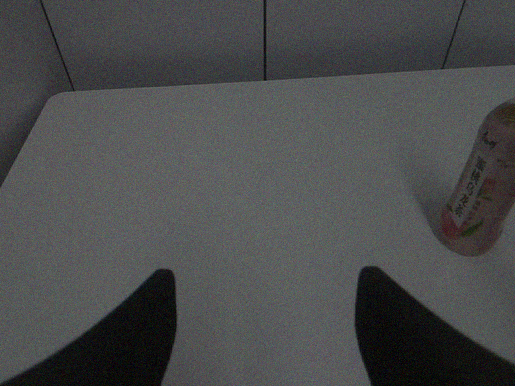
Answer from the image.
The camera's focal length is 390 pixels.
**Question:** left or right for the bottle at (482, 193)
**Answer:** right

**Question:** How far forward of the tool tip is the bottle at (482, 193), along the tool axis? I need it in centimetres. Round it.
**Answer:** 23 centimetres

